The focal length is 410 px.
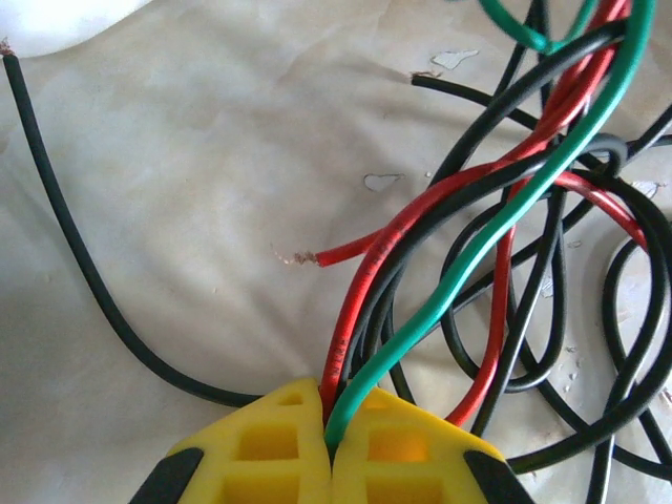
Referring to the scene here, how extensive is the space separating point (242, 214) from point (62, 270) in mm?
47

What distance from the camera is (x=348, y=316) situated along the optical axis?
0.077 m

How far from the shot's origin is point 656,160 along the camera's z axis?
0.423ft

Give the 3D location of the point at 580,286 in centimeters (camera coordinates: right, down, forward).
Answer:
(7.0, 0.9, 11.4)

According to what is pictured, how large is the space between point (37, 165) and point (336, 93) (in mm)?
87

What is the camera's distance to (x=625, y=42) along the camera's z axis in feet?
0.205

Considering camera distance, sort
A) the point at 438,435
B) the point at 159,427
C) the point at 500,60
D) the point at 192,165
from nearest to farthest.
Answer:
the point at 438,435, the point at 159,427, the point at 192,165, the point at 500,60

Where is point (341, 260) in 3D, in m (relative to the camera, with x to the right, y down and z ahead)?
(0.003, 0.001, 0.110)

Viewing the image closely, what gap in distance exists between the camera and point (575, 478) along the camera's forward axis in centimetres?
9.9

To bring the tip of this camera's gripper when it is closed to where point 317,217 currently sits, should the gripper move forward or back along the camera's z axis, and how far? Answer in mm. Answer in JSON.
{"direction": "forward", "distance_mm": 20}

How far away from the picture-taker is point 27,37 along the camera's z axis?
0.391 ft

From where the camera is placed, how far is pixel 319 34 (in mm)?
133

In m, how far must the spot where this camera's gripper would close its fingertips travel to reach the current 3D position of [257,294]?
0.033

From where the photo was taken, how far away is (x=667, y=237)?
0.294 ft

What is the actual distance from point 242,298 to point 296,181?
36 mm

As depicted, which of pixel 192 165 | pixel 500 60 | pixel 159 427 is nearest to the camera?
pixel 159 427

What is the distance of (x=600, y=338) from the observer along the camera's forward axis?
0.110 metres

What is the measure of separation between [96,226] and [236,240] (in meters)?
0.037

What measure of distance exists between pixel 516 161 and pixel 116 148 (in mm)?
103

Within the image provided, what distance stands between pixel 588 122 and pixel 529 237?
58 mm

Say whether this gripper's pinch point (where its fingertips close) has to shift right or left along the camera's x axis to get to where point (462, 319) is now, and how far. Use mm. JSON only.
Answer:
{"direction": "right", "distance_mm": 34}

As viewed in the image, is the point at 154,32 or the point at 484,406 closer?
the point at 484,406

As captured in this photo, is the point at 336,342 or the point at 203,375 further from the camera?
the point at 203,375

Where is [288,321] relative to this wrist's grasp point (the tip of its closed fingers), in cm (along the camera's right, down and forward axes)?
(-1.1, -1.8, 1.1)

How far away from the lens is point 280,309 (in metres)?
0.105

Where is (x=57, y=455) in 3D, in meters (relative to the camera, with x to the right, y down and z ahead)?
(-0.061, 0.045, 0.091)

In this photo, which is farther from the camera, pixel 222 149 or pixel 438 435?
pixel 222 149
